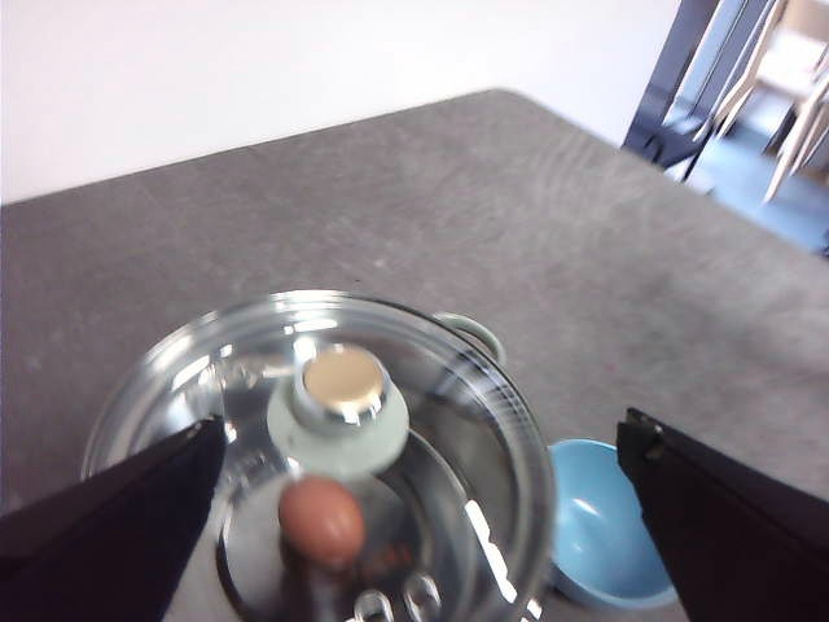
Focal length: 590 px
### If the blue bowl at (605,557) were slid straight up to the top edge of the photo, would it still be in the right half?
yes

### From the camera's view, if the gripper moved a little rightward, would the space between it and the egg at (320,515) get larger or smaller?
larger

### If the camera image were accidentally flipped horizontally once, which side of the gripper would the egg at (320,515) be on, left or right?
right

